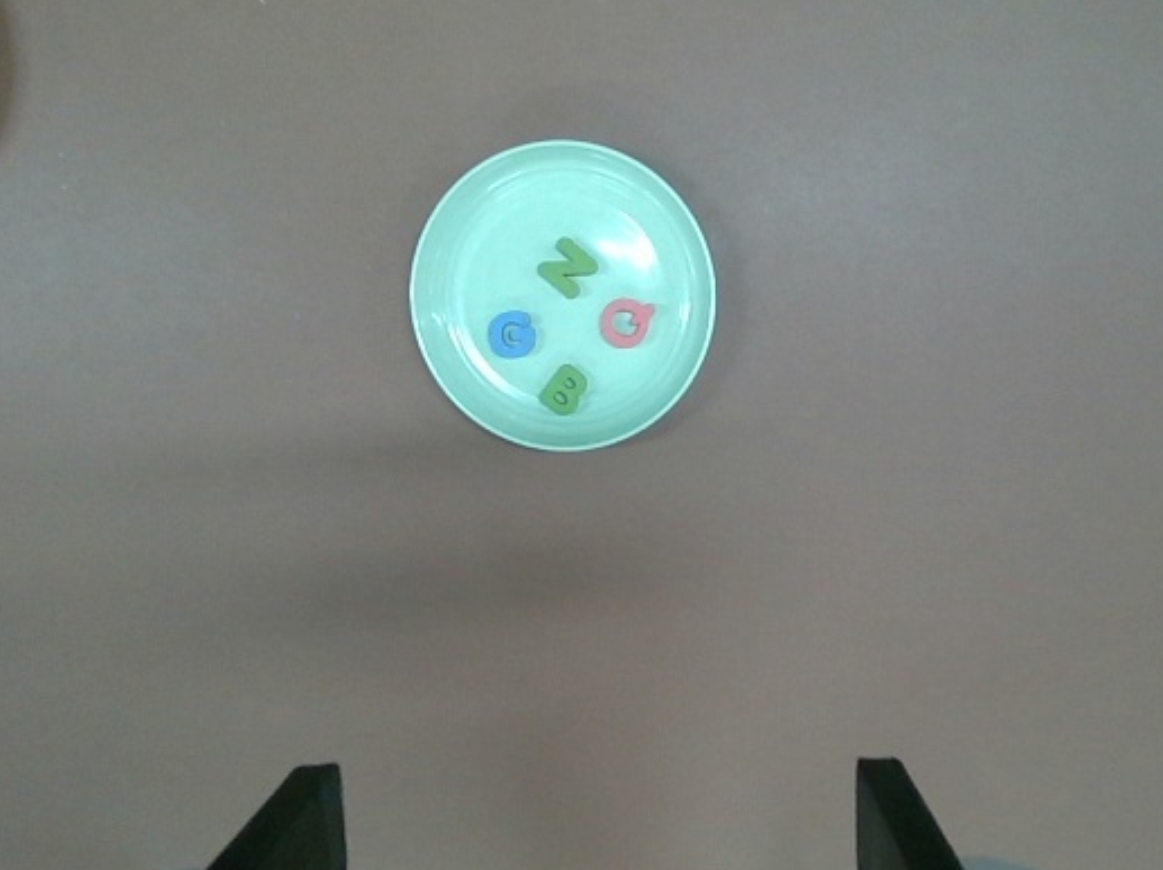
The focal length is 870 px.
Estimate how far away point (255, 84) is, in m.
0.565
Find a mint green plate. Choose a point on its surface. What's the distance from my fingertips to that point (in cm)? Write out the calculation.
Where the fingertips would meet: at (600, 776), depth ≈ 16.4 cm
Mint green plate: at (565, 288), depth ≈ 58.2 cm
Forward = object depth - fingertip depth = 58.2 - 16.4 = 41.8 cm
Right of the fingertips ≈ -5.0 cm
Down from the fingertips ≈ -17.4 cm
Total distance = √(forward² + right² + down²) = √(41.8² + (-5.0)² + (-17.4)²) = 45.6 cm
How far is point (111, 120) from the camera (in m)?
0.571
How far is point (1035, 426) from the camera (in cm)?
59.5
